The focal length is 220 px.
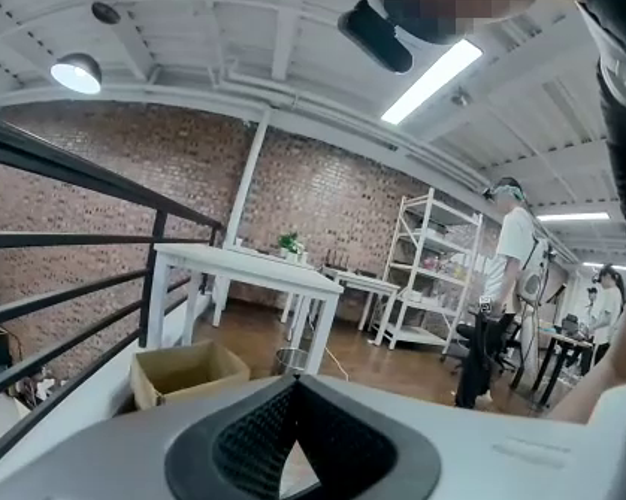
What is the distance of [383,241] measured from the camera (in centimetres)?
316.0

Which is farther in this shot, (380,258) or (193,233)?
(380,258)

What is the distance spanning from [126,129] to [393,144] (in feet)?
11.56

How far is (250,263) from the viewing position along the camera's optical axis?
1.08 metres

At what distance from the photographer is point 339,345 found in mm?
2241

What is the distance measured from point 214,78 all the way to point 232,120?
0.57m

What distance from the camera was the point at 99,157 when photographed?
7.095 feet

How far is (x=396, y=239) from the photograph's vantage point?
3152 millimetres

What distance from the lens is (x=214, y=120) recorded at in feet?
8.35

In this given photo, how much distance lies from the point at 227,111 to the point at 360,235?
2387 mm

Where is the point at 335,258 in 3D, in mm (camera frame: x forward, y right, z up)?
(3005, 300, -117)

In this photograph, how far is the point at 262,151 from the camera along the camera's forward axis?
272.4 centimetres

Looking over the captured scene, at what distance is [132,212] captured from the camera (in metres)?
2.33

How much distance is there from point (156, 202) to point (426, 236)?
2.67 m

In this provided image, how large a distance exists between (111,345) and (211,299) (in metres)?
1.75

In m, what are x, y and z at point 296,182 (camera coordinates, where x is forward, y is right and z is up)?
(2.841, -0.202, 0.863)

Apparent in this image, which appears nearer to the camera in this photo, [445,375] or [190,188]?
[445,375]

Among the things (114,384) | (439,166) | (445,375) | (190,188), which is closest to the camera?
(114,384)

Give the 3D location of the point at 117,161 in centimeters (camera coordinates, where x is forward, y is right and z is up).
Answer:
(223.7, -248.3, 120.5)

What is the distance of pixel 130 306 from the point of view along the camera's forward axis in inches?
35.04

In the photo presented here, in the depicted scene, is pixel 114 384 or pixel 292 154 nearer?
pixel 114 384

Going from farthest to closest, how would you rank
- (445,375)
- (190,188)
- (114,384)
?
(190,188)
(445,375)
(114,384)

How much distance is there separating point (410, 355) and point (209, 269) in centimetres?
248.3
